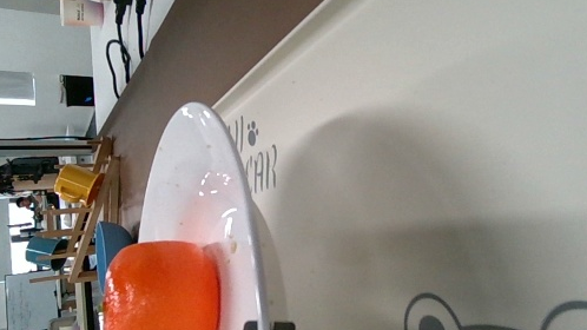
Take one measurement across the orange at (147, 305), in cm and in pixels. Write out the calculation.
Physical size: about 5.4 cm
Edges: (105, 305), (218, 305)
Apparent size = 218 - 105 = 113 px
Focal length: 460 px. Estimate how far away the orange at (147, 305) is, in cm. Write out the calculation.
Depth = focal length * physical size / apparent size = 460 * 5.4 / 113 = 22.0 cm
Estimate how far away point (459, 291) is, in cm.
18.8
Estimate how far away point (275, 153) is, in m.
0.322
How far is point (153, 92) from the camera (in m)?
0.643
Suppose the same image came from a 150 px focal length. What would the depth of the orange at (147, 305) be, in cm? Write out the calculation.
Depth = focal length * physical size / apparent size = 150 * 5.4 / 113 = 7.2 cm
